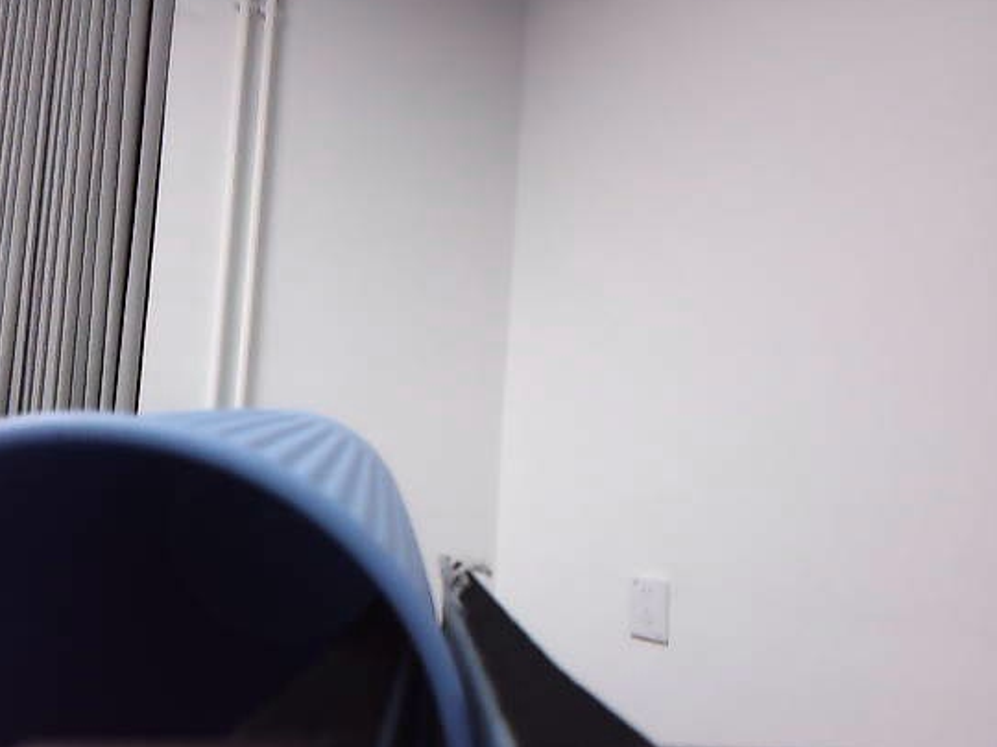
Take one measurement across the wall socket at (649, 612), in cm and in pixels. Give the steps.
Actual size ≈ 10.8 cm
Edges: (649, 576), (649, 640)
Size in pixels = 640 − 576 = 64 px
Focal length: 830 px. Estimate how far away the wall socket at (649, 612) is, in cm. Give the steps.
Depth = focal length × actual size / size in pixels = 830 × 10.8 / 64 = 140.1 cm
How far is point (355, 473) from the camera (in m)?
0.145
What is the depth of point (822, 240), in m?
1.191
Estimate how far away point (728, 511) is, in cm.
130.4
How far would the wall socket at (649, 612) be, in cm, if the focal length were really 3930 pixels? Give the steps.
Depth = focal length × actual size / size in pixels = 3930 × 10.8 / 64 = 663.2 cm
